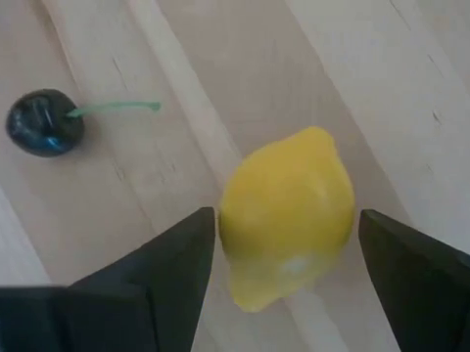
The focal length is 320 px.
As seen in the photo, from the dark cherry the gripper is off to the right.
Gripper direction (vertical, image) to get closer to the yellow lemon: up.
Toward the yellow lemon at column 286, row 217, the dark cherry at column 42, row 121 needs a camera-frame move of 3 in right, 1 in down and 1 in back.
